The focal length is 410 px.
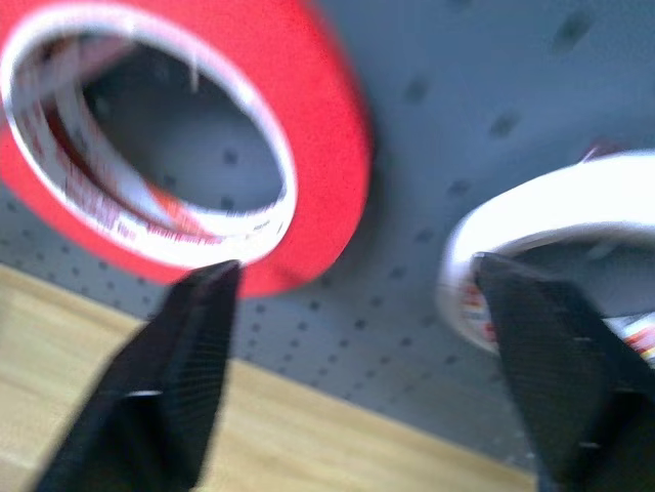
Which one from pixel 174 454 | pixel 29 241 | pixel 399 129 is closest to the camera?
pixel 174 454

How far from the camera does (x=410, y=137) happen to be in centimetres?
11.1

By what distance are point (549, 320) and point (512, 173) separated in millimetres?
51

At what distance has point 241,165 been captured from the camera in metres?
0.13

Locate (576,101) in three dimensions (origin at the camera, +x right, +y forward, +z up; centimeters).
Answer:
(6.0, 9.5, 3.4)

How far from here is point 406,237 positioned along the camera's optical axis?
136 millimetres

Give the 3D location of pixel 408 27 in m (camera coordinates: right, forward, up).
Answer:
(0.020, 0.092, 0.050)

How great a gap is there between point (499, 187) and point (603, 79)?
3.4cm

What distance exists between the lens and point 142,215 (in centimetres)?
15.3

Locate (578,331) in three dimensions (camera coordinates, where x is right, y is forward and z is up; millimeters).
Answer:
(43, 67, -14)

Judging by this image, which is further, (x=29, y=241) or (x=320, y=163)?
(x=29, y=241)

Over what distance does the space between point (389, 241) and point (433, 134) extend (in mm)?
42

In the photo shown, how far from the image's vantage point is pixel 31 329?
0.810 feet

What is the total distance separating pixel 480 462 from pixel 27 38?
0.30 meters

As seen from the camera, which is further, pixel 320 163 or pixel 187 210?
pixel 187 210

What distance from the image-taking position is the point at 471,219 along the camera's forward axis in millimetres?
111

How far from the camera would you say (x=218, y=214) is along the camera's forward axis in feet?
0.51

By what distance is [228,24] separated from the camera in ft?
0.28

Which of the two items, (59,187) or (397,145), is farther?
(59,187)

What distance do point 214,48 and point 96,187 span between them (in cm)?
8.3

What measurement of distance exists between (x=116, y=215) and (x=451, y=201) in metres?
0.12

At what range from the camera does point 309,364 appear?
0.785 feet

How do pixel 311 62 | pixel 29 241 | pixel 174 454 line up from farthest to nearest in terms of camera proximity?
pixel 29 241 → pixel 311 62 → pixel 174 454
